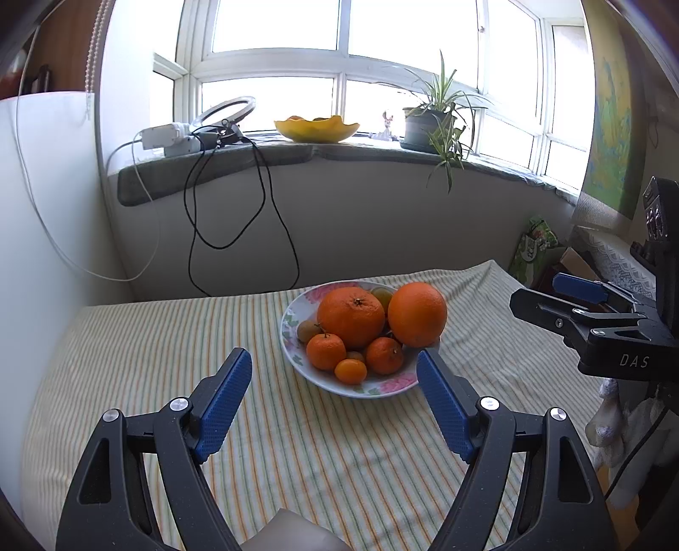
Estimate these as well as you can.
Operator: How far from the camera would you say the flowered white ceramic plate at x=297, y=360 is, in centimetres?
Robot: approx. 24.0 centimetres
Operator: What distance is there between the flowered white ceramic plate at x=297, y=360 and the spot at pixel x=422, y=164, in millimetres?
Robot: approx. 502 millimetres
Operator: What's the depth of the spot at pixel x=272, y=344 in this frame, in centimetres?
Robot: approx. 29.3 centimetres
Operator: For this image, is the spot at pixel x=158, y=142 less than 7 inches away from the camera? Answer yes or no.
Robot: no
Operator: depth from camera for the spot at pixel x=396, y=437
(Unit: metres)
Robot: approx. 0.200 metres
